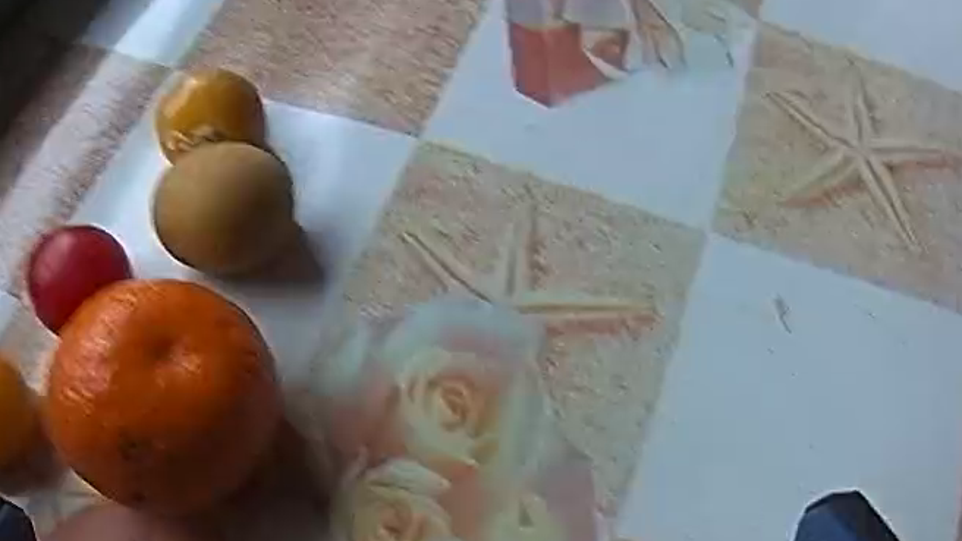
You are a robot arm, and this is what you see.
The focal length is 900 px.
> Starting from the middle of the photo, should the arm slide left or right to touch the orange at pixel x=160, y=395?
Left.
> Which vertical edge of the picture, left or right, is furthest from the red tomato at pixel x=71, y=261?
Right.
